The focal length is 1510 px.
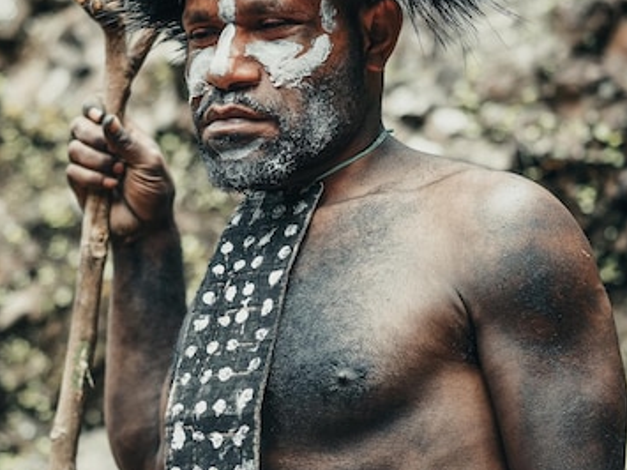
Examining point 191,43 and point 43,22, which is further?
point 43,22

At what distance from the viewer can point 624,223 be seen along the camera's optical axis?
16.8 feet

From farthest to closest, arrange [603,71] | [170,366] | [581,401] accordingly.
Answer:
1. [603,71]
2. [170,366]
3. [581,401]

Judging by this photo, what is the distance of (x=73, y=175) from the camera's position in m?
3.46

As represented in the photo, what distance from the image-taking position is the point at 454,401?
9.30ft

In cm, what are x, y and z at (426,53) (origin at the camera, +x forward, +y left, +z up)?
(564, -42, 67)

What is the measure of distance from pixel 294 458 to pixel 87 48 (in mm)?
3457

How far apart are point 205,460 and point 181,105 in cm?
303

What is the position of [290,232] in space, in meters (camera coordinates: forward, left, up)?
(3.10, 0.05, 0.01)

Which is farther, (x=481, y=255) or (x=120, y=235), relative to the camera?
(x=120, y=235)

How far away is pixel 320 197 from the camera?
312 cm

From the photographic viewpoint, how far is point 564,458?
2.77 m

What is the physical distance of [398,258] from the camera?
9.58ft

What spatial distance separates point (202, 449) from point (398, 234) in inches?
22.4

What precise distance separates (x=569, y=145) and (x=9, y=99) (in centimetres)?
226

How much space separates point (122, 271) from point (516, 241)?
106cm

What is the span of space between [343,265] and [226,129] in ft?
1.17

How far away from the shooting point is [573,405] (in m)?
2.78

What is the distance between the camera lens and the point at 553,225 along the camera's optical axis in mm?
2864

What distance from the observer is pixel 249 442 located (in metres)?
2.88

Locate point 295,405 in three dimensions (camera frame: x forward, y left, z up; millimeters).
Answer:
(2892, 34, -325)

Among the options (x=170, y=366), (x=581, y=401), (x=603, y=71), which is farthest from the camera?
(x=603, y=71)

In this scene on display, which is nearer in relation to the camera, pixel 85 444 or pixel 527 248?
pixel 527 248
